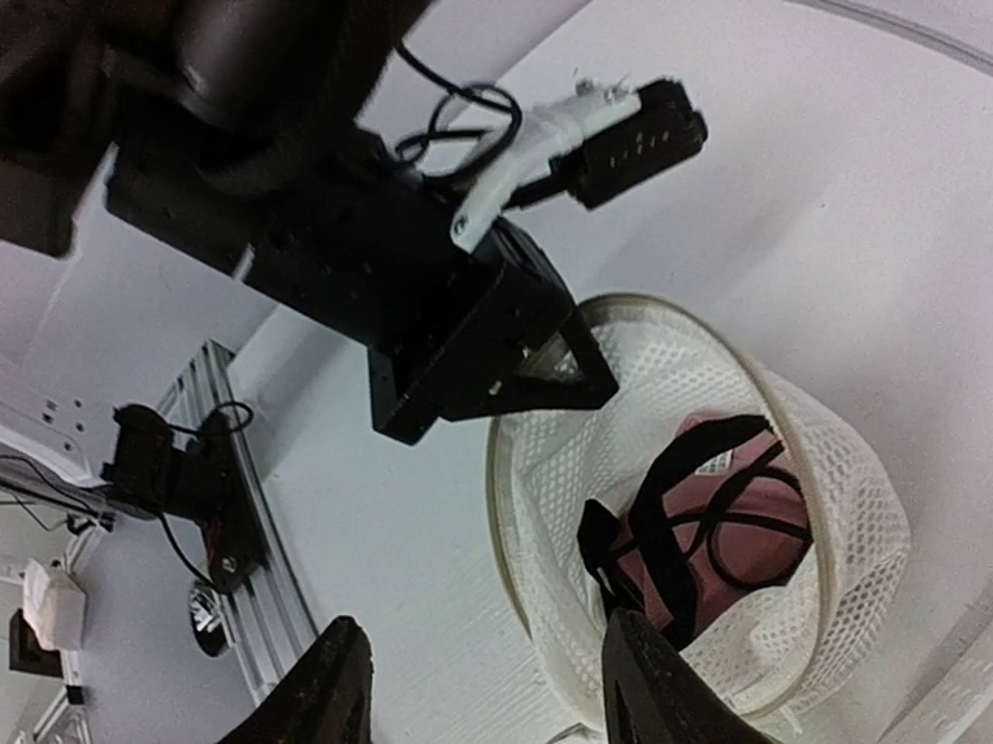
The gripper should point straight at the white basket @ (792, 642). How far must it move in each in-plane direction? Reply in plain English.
The offset is 10.1 cm to the right and 5.5 cm down.
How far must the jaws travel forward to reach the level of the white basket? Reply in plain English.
About 2.6 cm.
